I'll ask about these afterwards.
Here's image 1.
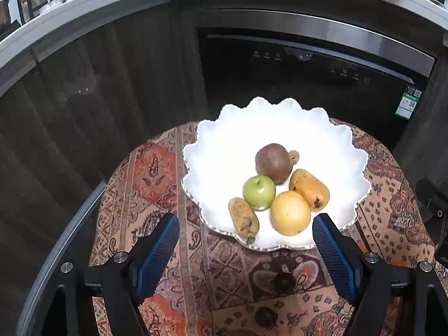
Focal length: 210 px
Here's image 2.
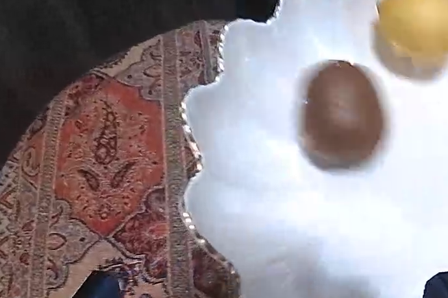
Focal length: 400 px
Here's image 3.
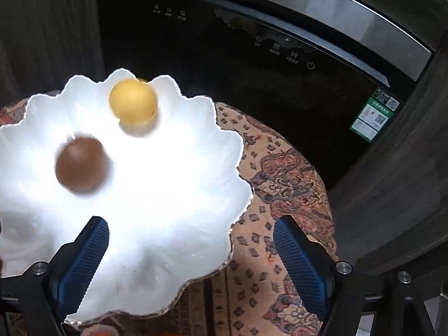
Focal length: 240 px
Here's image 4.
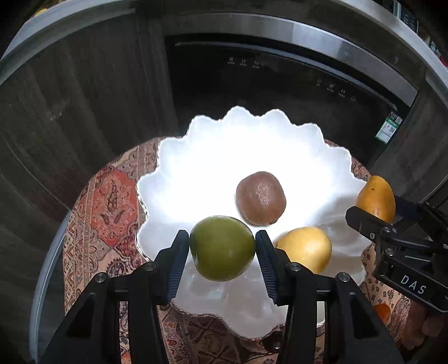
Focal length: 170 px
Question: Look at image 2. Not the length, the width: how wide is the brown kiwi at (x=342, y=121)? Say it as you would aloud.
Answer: five centimetres

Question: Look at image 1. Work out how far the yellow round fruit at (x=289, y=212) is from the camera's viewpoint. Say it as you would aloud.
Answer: twenty-five centimetres

